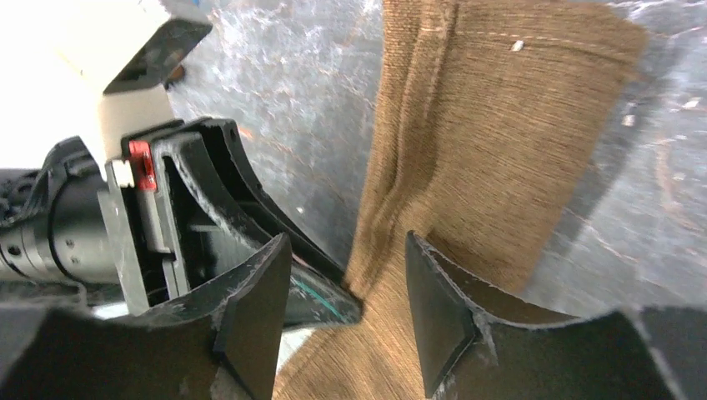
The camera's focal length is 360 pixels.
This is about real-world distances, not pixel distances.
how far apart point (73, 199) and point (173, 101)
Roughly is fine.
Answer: Around 26 cm.
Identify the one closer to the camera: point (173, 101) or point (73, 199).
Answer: Going with point (73, 199).
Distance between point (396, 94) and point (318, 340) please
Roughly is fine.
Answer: Roughly 14 cm.
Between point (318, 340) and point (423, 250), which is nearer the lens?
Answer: Point (423, 250) is nearer the lens.
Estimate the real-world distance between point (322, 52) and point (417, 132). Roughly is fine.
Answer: 11 cm
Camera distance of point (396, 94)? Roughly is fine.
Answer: Somewhere near 15 cm.
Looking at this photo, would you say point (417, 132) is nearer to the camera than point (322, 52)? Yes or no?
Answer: Yes.
